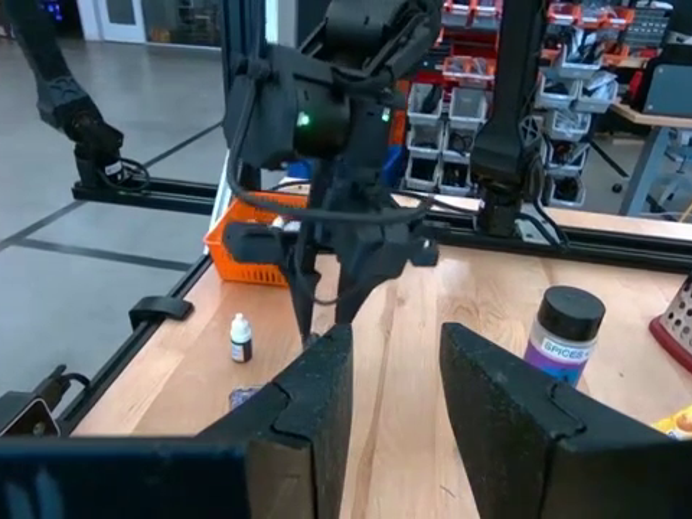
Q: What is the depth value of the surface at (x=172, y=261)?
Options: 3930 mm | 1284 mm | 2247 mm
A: 2247 mm
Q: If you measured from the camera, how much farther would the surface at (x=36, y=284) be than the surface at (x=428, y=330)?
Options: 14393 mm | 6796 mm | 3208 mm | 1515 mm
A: 1515 mm
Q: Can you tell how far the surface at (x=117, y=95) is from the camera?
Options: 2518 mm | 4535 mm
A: 4535 mm
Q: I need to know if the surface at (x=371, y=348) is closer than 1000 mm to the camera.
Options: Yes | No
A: Yes
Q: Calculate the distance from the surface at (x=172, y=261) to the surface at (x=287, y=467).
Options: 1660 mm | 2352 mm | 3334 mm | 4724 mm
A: 2352 mm
